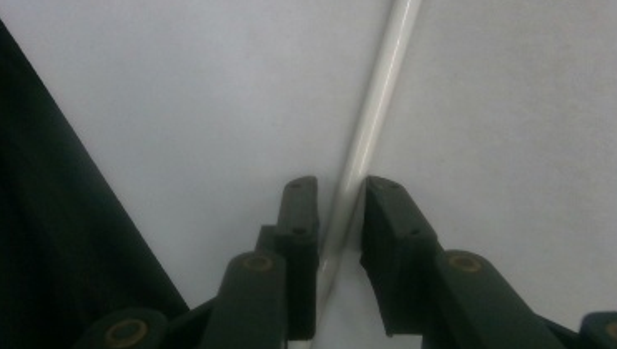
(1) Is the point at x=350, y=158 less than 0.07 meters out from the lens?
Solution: No.
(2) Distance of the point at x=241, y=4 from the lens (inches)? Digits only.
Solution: 4.1
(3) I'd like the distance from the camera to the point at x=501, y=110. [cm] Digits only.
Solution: 10.7
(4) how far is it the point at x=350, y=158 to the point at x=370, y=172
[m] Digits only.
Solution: 0.007
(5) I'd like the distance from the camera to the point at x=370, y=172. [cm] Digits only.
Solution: 10.9
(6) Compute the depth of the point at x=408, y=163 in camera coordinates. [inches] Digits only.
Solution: 4.3
